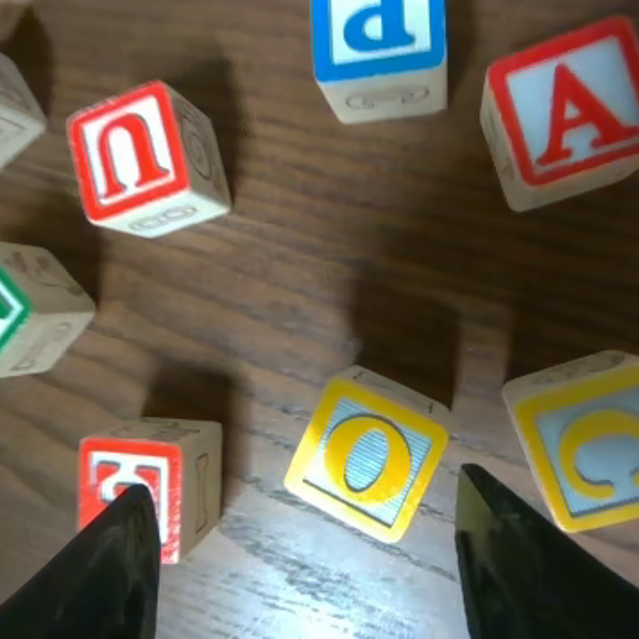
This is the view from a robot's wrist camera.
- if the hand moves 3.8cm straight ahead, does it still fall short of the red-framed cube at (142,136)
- yep
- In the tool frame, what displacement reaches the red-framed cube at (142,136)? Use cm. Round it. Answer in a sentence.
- Using the gripper's own axes, the move from the fingertips to the red-framed cube at (142,136) is 4cm to the left, 5cm up and 8cm forward.
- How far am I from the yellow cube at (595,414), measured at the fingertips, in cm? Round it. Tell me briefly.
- Roughly 7cm.
